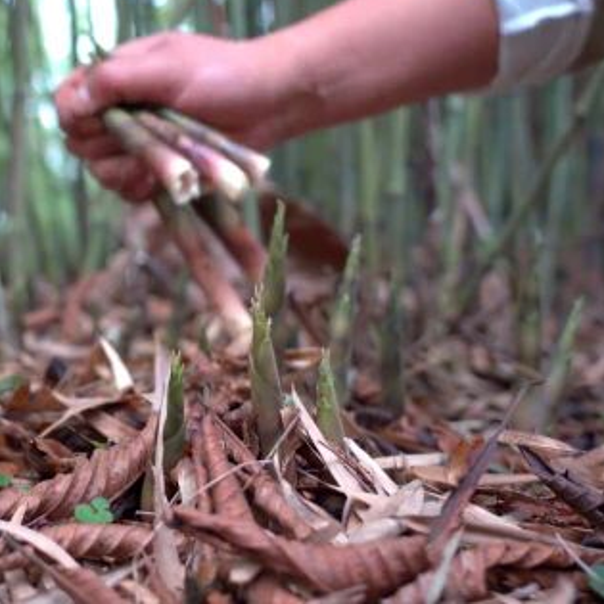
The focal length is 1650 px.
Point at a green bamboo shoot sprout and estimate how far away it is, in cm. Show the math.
Location: (263, 378)
Edges: (257, 286), (271, 451)
Size in pixels = √((271 - 257)² + (451 - 286)²) = 166 px
Physical size ≈ 6.9 cm
Depth = focal length · physical size / size in pixels = 1650 · 6.9 / 166 = 68.6 cm
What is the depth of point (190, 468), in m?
0.689
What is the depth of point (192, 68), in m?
0.873
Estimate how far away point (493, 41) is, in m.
0.882
